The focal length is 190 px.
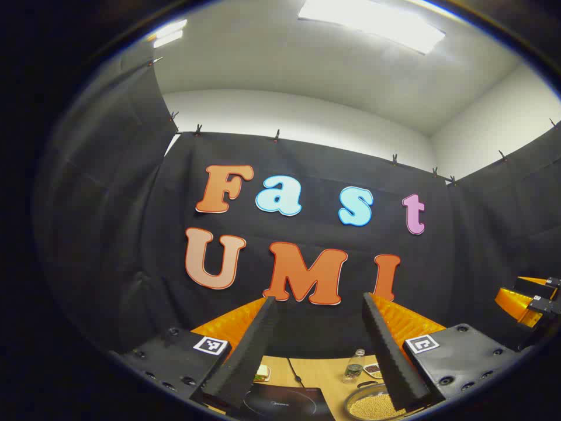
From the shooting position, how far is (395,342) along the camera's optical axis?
2.61 inches

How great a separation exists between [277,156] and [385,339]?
1.21 metres

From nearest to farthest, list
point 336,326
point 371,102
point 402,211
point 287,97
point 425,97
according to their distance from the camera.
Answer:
point 336,326 < point 402,211 < point 425,97 < point 371,102 < point 287,97

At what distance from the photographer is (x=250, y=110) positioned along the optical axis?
254.4cm

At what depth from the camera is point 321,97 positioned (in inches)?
101.34

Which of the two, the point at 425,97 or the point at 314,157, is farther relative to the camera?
the point at 425,97

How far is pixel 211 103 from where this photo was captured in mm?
2590

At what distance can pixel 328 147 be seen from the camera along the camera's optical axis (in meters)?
1.24

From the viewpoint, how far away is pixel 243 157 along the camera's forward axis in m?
1.18

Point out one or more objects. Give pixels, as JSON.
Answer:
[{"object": "wooden table", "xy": [315, 369]}, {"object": "small bottle", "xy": [353, 368]}, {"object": "black induction cooktop", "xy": [285, 404]}, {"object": "pot", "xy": [370, 404]}]

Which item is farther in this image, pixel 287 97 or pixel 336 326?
pixel 287 97

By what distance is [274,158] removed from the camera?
117.0cm

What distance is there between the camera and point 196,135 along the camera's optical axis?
1.30 m

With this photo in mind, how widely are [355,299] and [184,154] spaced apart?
145.6cm

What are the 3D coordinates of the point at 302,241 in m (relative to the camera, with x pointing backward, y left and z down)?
(-0.876, -0.102, 0.167)

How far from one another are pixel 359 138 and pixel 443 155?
1.45 meters

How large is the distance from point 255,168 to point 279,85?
8.316 ft

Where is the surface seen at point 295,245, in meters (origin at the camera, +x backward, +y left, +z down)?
(-0.865, -0.070, 0.189)
